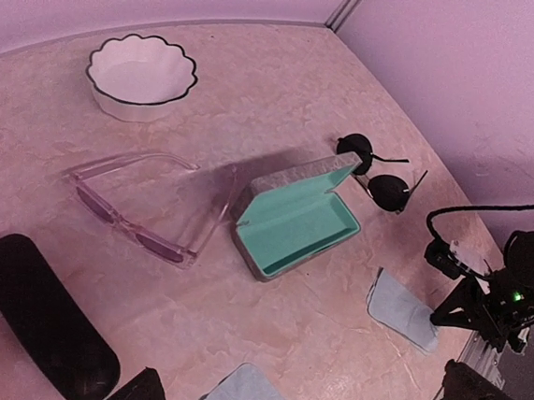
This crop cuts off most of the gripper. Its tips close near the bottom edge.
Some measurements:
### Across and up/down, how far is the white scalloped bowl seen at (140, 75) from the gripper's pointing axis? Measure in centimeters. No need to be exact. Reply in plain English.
Aligning the claw with the white scalloped bowl seen at (140, 75) in the end effector's frame takes 21 centimeters to the left and 10 centimeters up.

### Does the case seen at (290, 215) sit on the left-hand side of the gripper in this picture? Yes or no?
yes

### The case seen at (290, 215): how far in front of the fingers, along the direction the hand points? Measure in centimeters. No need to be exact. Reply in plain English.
The fingertips would come level with the case seen at (290, 215) after a forward move of 29 centimeters.

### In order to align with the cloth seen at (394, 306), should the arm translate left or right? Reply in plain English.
Horizontally, the cloth seen at (394, 306) is offset from the gripper to the right.

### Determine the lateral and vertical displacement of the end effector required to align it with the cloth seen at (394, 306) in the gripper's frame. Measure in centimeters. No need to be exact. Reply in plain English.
To center the cloth seen at (394, 306) on the tool axis, the gripper moves 13 centimeters to the right and 20 centimeters down.

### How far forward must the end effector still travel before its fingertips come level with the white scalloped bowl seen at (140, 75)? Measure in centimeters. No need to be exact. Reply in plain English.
The approach depth from the fingertips to the white scalloped bowl seen at (140, 75) is about 36 centimeters.

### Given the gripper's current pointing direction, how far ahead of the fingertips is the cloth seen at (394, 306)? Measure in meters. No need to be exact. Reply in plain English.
The remaining forward travel before the fingers are even with the cloth seen at (394, 306) is 0.27 meters.

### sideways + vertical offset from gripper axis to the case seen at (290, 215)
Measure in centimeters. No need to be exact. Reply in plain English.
In the tool frame, pointing the fingers straight at the case seen at (290, 215) calls for a shift of 1 centimeter to the left and 7 centimeters down.

